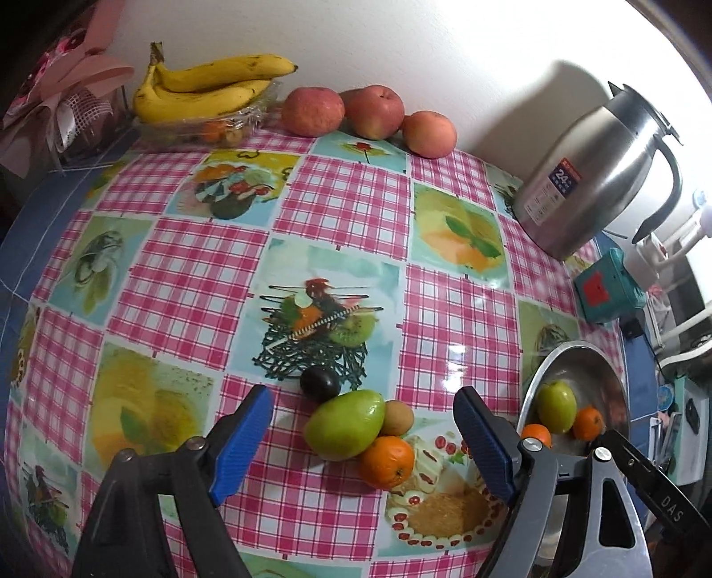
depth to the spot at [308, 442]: 14.9 centimeters
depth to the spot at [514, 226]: 31.2 centimeters
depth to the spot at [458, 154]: 34.9 centimeters
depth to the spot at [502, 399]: 21.0 centimeters
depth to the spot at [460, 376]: 21.1 centimeters
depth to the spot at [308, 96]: 24.4 centimeters
